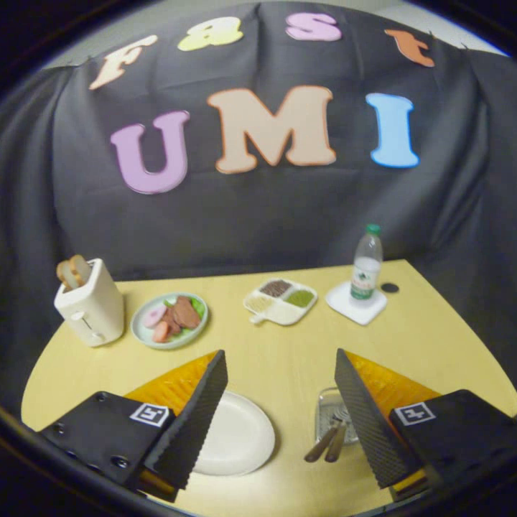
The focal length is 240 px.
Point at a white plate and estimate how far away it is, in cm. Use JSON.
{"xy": [240, 439], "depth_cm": 26.0}
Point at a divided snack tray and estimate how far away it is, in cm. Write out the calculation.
Location: (268, 306)
Edge pixels: (243, 299), (314, 303)
Apparent size = sqrt((314 - 243)**2 + (303 - 299)**2) = 71 px
True size ~ 18.3 cm
Depth = focal length * true size / apparent size = 240 * 18.3 / 71 = 61.9 cm
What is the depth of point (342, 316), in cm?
55.4
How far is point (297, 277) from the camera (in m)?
0.72
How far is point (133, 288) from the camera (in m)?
0.66
